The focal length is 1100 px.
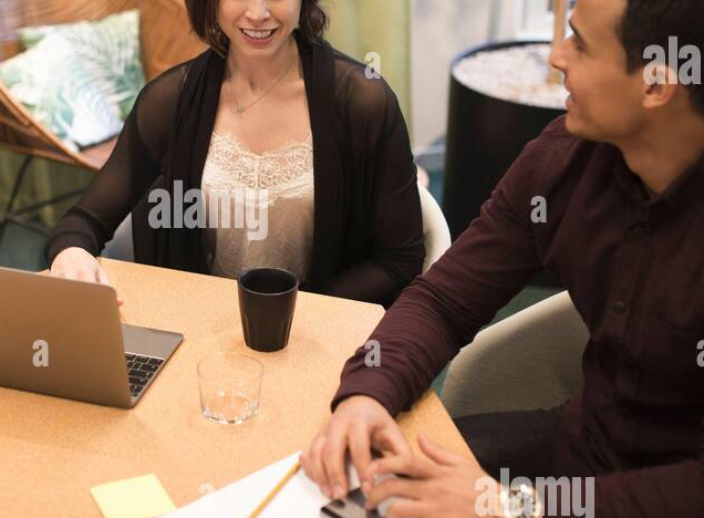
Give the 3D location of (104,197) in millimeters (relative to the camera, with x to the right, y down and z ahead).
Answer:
(-463, -115, 2016)

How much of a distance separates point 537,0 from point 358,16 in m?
0.83

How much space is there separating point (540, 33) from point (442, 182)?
802mm

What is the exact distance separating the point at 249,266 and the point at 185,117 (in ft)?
1.03

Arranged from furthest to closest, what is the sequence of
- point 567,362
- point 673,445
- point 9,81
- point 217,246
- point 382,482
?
point 9,81 → point 217,246 → point 567,362 → point 673,445 → point 382,482

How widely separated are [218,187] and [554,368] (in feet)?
2.34

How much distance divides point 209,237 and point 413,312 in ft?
2.13

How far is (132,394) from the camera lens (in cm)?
143

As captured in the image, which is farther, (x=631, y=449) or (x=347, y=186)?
(x=347, y=186)

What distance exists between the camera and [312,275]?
2114 mm

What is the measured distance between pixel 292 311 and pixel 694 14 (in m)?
0.64

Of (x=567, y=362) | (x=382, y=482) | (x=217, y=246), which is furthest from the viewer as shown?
(x=217, y=246)

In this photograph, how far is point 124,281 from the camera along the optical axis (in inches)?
69.2

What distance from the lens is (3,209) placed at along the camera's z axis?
3744 mm

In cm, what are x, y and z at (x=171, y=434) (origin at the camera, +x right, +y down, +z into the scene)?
(-23, 22, 137)

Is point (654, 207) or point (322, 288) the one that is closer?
point (654, 207)

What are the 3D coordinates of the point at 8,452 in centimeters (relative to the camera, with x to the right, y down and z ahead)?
(-42, 24, 131)

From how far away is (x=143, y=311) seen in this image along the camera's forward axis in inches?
65.6

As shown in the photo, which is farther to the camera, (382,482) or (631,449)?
(631,449)

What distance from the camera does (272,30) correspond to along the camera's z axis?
2.01 metres

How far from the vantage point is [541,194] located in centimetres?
160

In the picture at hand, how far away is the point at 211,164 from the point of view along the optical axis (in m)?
2.10

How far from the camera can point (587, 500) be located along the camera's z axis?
3.97 ft
